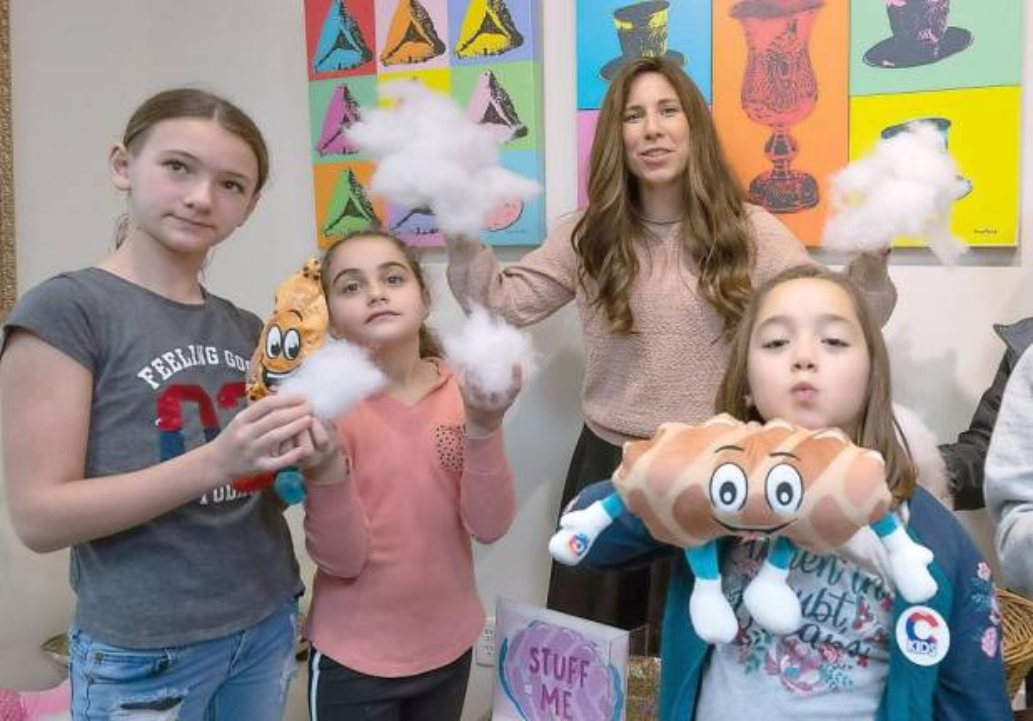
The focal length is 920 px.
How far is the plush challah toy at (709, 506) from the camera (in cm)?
85.0
